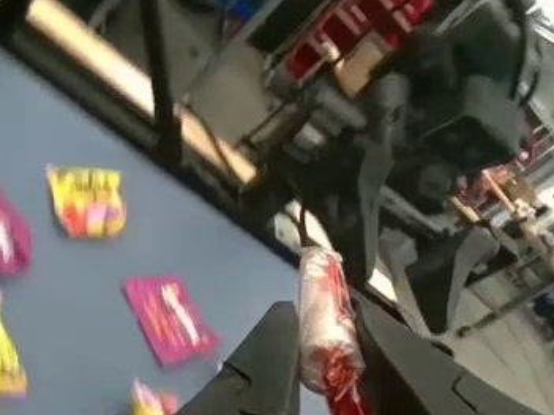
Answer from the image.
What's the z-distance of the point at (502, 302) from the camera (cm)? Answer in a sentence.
The point at (502, 302) appears at a camera distance of 409.4cm.
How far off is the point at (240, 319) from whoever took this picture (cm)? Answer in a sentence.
Relative to the camera, the point at (240, 319) sits at a depth of 53.0cm.
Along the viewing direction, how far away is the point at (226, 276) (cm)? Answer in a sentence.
The distance from the camera to the point at (226, 276) is 56.0cm.
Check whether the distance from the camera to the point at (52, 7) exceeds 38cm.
Yes
